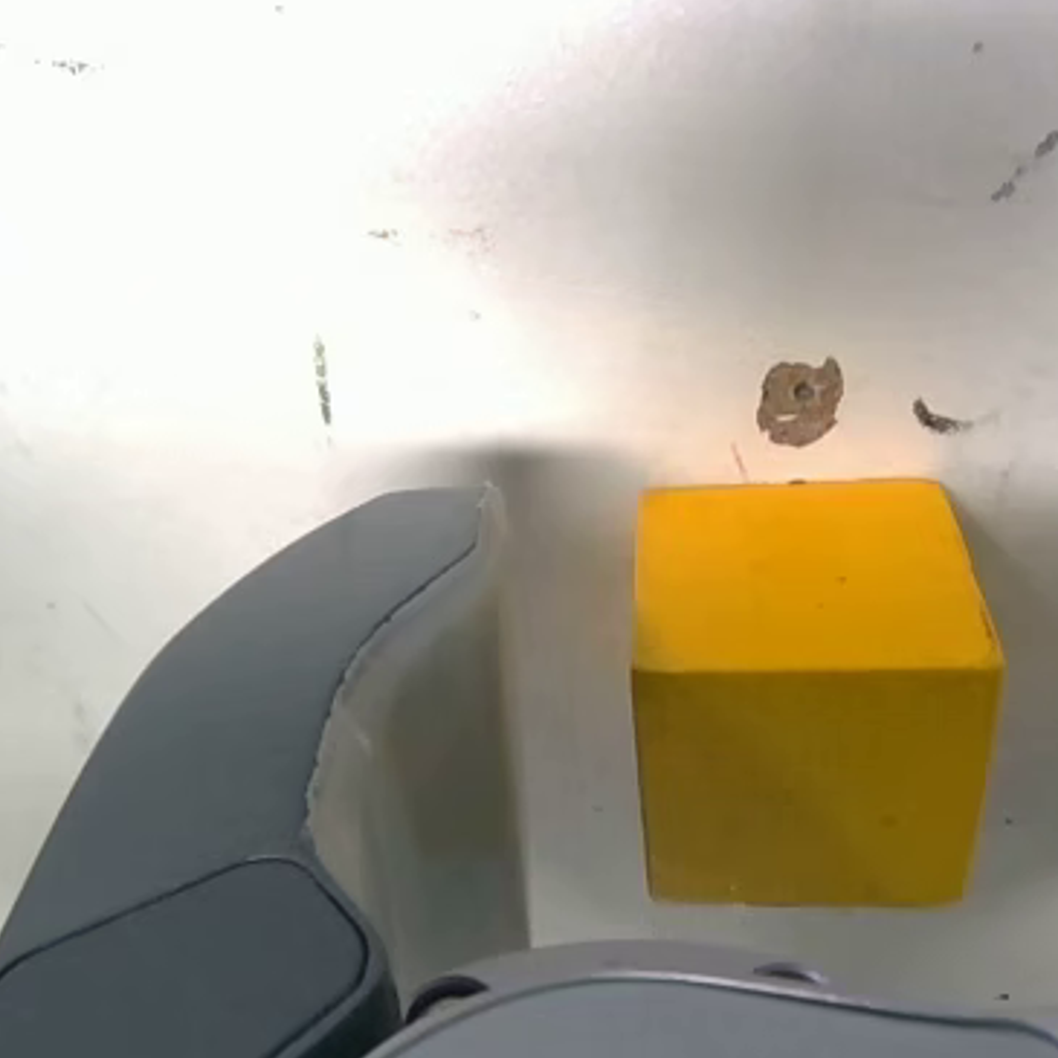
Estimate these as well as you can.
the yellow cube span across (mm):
38
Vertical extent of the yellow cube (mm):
46
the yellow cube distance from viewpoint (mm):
120
